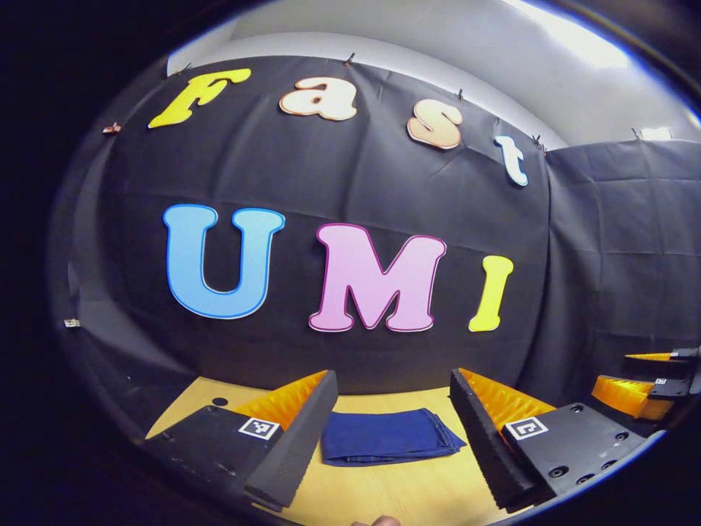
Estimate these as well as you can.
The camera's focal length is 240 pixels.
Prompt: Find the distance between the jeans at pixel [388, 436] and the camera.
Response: 451mm

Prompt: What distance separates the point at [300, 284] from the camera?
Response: 550mm

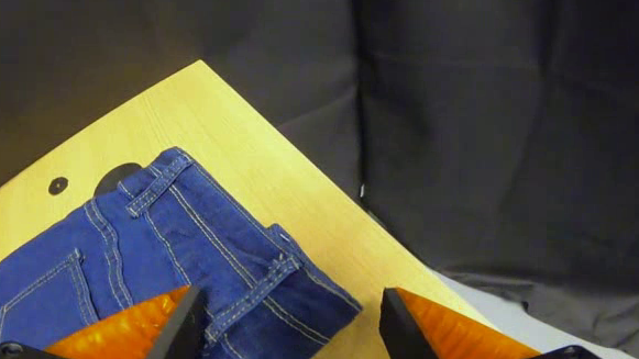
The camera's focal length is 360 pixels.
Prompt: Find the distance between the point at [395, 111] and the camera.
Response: 483mm

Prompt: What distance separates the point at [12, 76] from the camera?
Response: 231mm

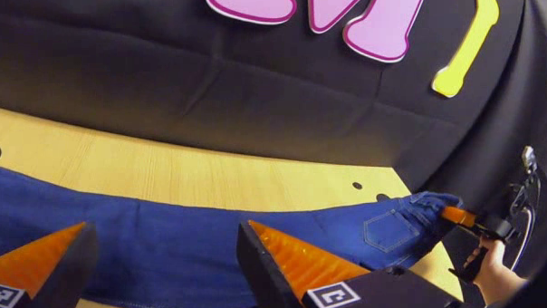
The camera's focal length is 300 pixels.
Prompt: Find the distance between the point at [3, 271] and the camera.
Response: 72mm

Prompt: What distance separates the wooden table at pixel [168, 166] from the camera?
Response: 494mm

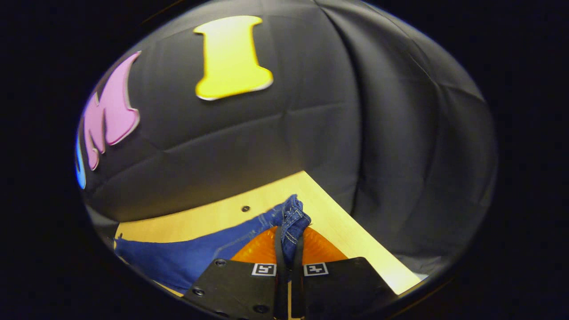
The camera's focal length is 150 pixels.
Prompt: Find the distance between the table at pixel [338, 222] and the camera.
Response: 244mm

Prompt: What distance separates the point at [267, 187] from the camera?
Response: 412mm

